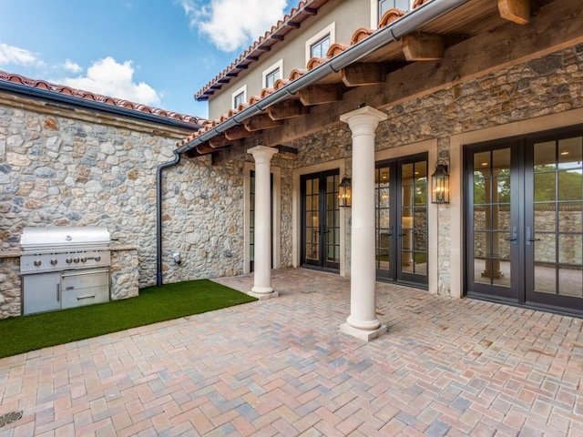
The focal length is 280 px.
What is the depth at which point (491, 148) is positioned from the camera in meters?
4.51

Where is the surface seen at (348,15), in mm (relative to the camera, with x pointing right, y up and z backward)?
(1174, 4198, -5684)

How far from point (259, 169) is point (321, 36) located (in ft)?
12.3

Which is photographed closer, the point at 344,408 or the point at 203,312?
the point at 344,408

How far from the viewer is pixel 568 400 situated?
207 centimetres

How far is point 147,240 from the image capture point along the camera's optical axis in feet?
17.8

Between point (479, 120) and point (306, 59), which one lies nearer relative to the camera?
point (479, 120)

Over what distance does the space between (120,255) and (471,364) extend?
199 inches

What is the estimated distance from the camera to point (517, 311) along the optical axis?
13.1ft

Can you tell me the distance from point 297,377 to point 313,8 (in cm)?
721

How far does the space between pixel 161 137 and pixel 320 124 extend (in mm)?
3574

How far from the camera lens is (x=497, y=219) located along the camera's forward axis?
448 centimetres

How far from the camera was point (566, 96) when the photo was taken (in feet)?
12.2

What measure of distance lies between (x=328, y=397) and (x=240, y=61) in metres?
8.54

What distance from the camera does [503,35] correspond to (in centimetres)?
220

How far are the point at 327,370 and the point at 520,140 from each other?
4.42 metres

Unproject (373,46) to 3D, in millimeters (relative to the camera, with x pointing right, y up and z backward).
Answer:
(645, 1359, -2182)

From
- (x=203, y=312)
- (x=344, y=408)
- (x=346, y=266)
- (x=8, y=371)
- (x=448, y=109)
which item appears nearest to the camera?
(x=344, y=408)

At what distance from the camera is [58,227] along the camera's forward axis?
4453 millimetres

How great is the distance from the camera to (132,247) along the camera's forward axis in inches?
187

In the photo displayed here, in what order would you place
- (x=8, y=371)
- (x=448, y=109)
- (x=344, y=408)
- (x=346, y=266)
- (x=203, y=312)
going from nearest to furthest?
(x=344, y=408)
(x=8, y=371)
(x=203, y=312)
(x=448, y=109)
(x=346, y=266)

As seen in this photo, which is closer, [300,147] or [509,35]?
[509,35]

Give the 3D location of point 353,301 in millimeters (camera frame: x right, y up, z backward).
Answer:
(746, -997, -3297)
